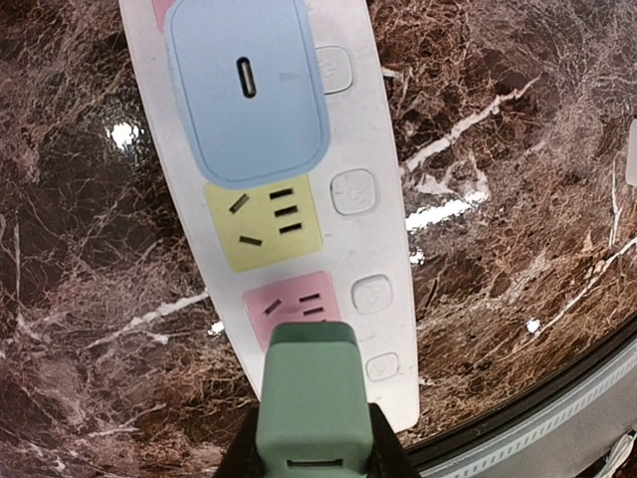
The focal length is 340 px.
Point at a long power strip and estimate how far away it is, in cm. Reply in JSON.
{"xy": [306, 248], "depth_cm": 12.0}
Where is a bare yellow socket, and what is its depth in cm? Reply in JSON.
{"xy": [266, 224], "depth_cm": 11.4}
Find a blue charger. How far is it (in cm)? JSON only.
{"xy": [242, 55], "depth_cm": 5.6}
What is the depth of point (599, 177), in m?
0.167
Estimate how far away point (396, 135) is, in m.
0.140
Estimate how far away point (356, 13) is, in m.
0.092
